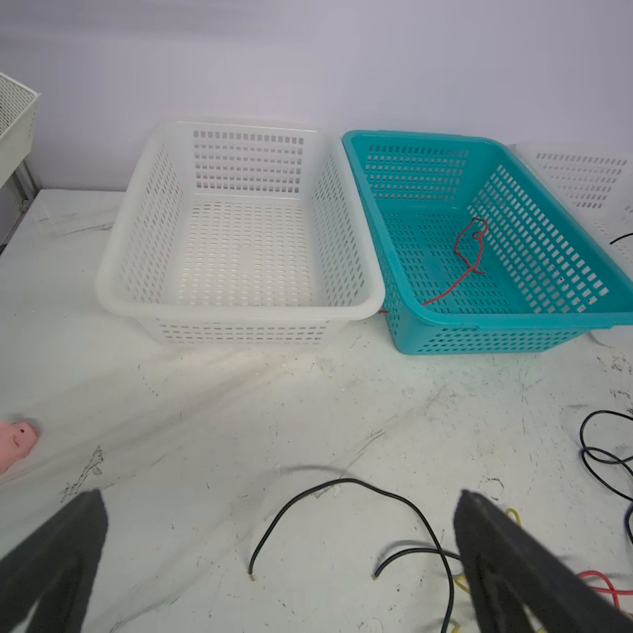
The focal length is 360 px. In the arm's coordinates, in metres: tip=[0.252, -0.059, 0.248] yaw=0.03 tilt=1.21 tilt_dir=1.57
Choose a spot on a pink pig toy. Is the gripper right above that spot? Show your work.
Pink pig toy: at (9, 442)
Spot straight below the gripper: (256, 613)
Error right in the picture: about -0.212 m
Error up in the picture: about 0.105 m
Picture right, in the arm's axes = (cos(yaw), sin(yaw)) = (cos(0.03), sin(0.03)) = (1.000, 0.030)
Picture up, in the arm's axes = (-sin(yaw), cos(yaw)) = (-0.030, 1.000)
Move = error right * picture right + error up * picture up = -0.212 * (1.000, 0.030) + 0.105 * (-0.030, 1.000) = (-0.215, 0.099) m
Target = tip + move = (0.252, -0.059) + (-0.215, 0.099) = (0.037, 0.040) m
Length of the move = sqrt((-0.215)^2 + 0.099^2) = 0.237 m
Lined up (within 0.02 m)? 0.237 >= 0.02, so no
